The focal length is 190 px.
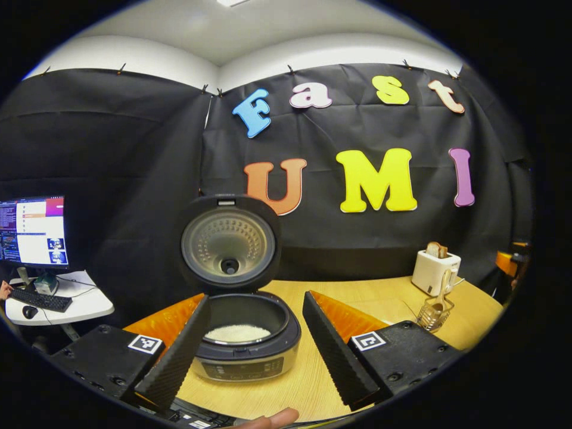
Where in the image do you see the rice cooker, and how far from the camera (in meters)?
(248,351), 0.187 meters

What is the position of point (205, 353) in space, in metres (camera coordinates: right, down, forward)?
(-0.101, 0.220, 0.175)

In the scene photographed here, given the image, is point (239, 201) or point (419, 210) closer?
point (239, 201)

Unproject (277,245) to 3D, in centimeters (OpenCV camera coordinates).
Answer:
(-1.7, 7.1, 37.4)

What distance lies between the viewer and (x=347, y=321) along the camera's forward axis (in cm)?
9.3

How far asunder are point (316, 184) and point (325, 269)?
0.410 metres

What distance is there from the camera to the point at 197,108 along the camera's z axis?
0.899 metres

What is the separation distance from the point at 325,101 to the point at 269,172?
19.21 inches

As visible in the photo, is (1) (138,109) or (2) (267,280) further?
(1) (138,109)

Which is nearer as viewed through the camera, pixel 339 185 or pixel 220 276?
pixel 220 276

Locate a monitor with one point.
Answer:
[31,231]

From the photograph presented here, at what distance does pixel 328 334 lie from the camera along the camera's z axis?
85 mm

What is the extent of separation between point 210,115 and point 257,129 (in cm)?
39.5

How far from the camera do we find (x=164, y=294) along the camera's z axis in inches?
29.81

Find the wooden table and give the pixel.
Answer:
[295,387]

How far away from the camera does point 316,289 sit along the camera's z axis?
691 millimetres

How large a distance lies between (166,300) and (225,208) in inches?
34.21

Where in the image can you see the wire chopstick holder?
(434, 314)

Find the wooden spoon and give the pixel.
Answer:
[444,284]

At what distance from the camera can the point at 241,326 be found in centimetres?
34.6

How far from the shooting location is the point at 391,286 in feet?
2.060

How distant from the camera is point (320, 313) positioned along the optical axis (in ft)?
0.347
